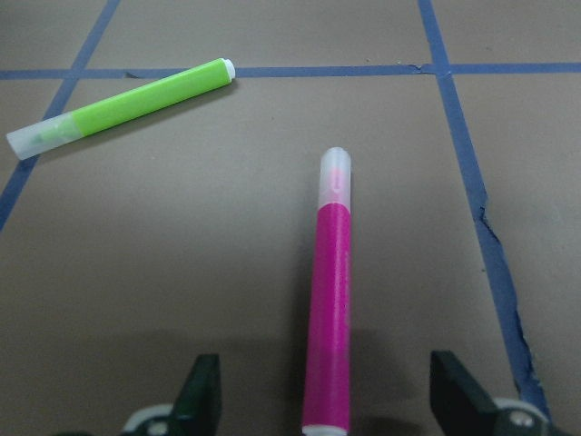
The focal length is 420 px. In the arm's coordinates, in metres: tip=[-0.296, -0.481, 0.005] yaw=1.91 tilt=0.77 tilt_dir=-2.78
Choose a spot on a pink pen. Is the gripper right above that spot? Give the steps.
Pink pen: at (325, 408)
Going straight down, the gripper lands at: (323, 370)
Error right in the image: about -0.001 m
Error up in the image: about -0.015 m
Image right, in the arm's axes = (cos(yaw), sin(yaw)) = (cos(1.91), sin(1.91)) = (-0.333, 0.943)
Image up, in the arm's axes = (-sin(yaw), cos(yaw)) = (-0.943, -0.333)
Move = error right * image right + error up * image up = -0.001 * (-0.333, 0.943) + (-0.015) * (-0.943, -0.333) = (0.014, 0.004) m
New position = tip + move = (-0.296, -0.481) + (0.014, 0.004) = (-0.282, -0.477) m
Length of the move = sqrt(0.014^2 + 0.004^2) = 0.015 m
Lined up (within 0.02 m)? 0.015 < 0.02, so yes
